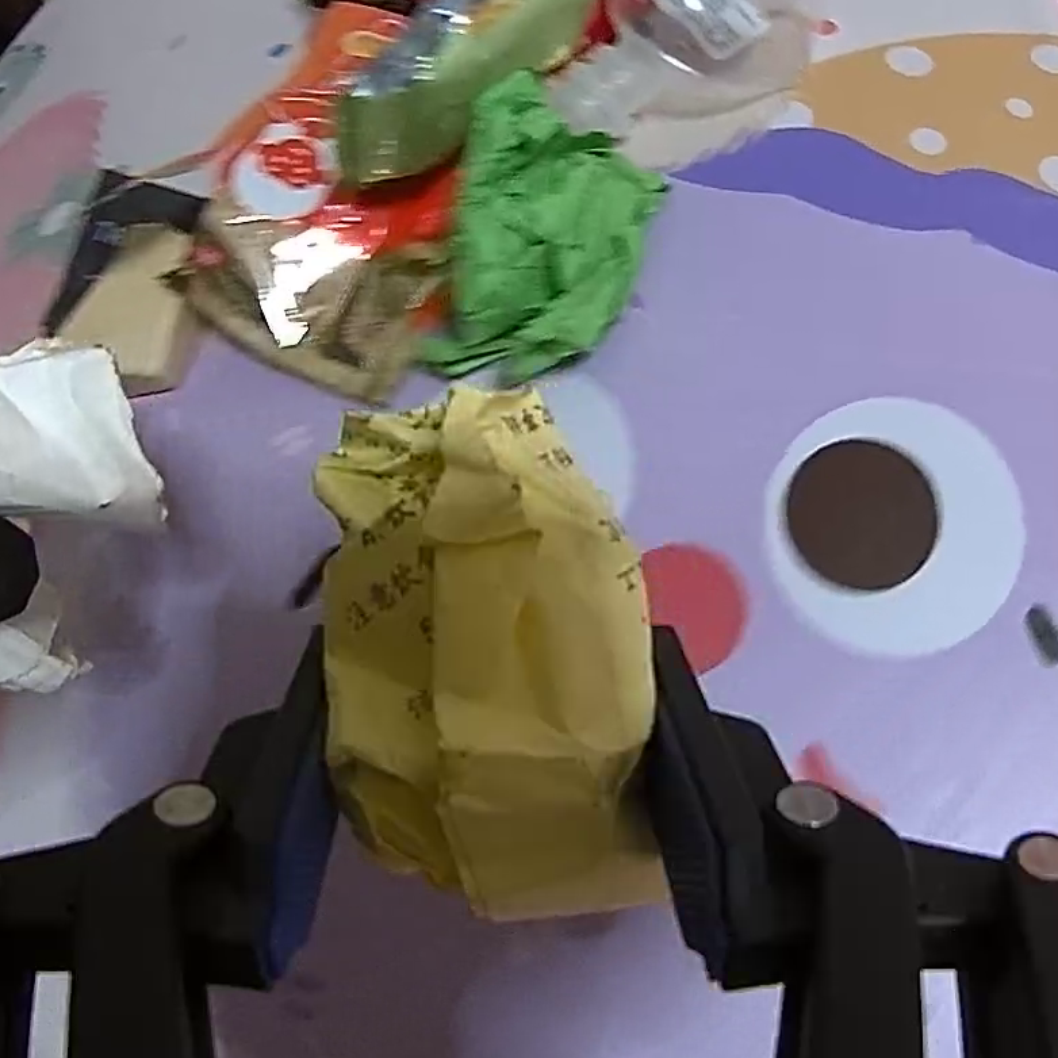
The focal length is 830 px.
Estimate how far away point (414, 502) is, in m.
0.105
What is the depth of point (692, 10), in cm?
24.6
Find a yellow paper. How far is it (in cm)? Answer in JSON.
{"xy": [486, 601], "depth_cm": 9.3}
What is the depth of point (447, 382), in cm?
23.8
